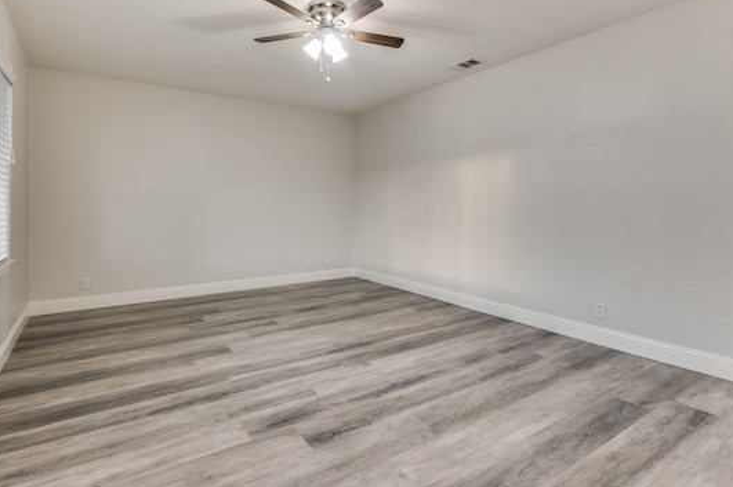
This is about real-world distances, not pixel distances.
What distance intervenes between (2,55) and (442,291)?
441 cm

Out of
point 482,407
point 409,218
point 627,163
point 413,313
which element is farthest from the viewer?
point 409,218

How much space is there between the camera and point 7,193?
3.36 metres

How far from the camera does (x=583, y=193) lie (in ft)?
11.4

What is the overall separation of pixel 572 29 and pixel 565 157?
1044 millimetres

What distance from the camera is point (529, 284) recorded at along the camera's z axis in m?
3.97

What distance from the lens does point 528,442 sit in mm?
2056

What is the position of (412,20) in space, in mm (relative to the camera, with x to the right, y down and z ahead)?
(362, -1749, 3177)

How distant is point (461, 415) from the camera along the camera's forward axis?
2.34 meters

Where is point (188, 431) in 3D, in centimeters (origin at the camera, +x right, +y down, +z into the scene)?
(-93, 98, 225)

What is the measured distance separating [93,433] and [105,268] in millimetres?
3165

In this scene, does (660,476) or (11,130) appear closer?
(660,476)

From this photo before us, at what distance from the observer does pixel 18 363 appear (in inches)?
126

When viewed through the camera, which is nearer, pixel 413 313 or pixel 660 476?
pixel 660 476

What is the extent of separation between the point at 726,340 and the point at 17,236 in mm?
5684

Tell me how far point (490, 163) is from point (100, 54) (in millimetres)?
3963

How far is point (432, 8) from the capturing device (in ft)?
9.79

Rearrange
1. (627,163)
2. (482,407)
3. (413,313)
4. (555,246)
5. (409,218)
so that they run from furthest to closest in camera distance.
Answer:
(409,218)
(413,313)
(555,246)
(627,163)
(482,407)

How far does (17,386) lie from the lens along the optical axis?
2805mm

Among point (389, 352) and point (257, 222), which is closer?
point (389, 352)

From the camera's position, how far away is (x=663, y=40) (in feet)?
9.43

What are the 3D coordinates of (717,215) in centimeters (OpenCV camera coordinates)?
(237, -19, 267)

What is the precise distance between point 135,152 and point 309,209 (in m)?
2.33
